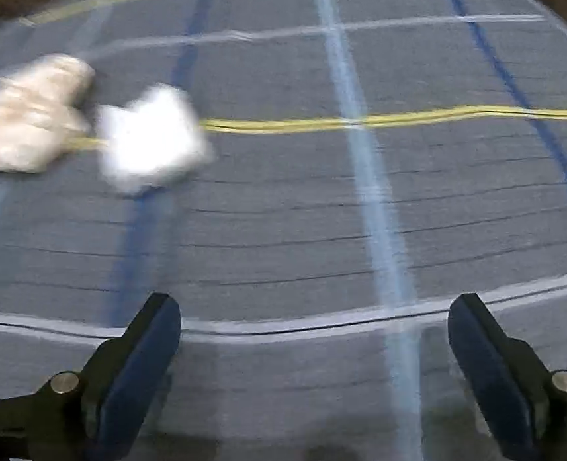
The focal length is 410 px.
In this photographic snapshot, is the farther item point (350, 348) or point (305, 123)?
point (305, 123)

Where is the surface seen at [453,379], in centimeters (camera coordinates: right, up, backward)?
(5.4, -5.0, -11.8)

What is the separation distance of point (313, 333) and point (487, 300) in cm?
6.4

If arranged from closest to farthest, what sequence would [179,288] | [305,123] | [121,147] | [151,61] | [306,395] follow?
1. [306,395]
2. [179,288]
3. [121,147]
4. [305,123]
5. [151,61]

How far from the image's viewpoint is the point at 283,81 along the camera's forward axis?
0.746 feet

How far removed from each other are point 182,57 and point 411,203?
18.5 cm

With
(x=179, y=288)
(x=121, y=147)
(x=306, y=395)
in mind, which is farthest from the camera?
(x=121, y=147)

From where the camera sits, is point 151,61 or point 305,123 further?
point 151,61

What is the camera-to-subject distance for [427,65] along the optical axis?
22.5cm

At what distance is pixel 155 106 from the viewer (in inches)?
7.55

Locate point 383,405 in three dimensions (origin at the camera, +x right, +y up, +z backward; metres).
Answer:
(0.030, -0.055, -0.117)

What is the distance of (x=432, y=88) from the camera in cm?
21.2

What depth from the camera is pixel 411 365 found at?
12.4 centimetres

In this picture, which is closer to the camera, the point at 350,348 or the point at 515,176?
the point at 350,348

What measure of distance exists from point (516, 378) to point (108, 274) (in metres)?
0.146

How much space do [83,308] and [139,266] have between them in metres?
0.029

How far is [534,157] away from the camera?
0.174m

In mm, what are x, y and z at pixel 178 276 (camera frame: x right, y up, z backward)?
(-40, -18, -152)

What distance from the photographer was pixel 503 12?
0.836 feet

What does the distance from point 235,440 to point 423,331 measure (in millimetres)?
71

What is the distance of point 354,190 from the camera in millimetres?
173

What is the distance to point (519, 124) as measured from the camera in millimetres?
189

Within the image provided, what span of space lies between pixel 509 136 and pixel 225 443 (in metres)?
0.190
